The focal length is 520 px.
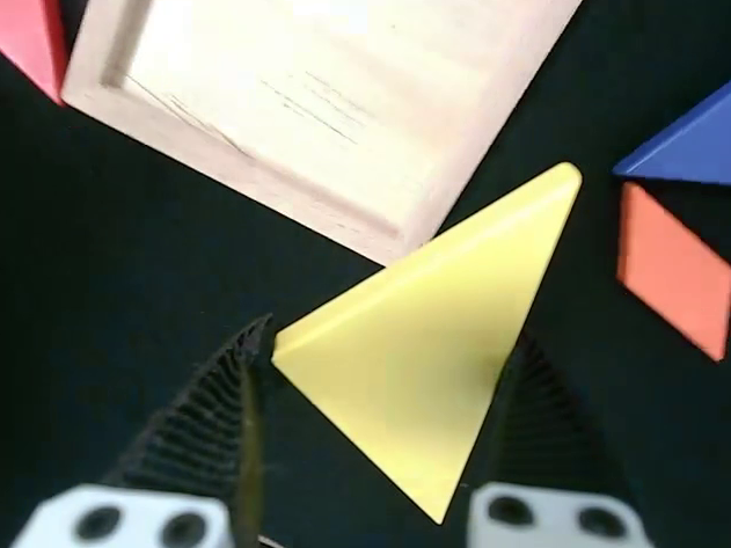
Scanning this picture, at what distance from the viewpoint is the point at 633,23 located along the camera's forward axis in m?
0.15

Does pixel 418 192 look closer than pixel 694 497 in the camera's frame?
Yes

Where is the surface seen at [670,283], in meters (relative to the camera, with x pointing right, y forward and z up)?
(0.104, 0.177, -0.003)

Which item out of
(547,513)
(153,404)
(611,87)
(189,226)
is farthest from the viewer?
(153,404)

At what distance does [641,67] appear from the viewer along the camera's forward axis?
15.9 centimetres

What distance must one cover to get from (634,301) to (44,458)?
24.7 centimetres

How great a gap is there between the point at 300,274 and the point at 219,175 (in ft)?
0.14

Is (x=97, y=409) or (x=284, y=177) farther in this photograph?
(x=97, y=409)

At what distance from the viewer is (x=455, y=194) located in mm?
173

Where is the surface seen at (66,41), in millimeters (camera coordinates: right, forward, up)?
(-95, 168, 74)

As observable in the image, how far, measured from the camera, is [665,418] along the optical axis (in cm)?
20.6

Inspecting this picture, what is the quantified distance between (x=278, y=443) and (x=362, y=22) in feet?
0.53

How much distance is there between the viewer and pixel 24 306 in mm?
201

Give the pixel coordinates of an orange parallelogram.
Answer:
(674, 268)

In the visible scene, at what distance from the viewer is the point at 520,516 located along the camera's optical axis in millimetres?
74

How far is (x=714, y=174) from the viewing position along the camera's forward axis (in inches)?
6.38

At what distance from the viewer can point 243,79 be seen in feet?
0.55

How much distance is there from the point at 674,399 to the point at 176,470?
7.61 inches
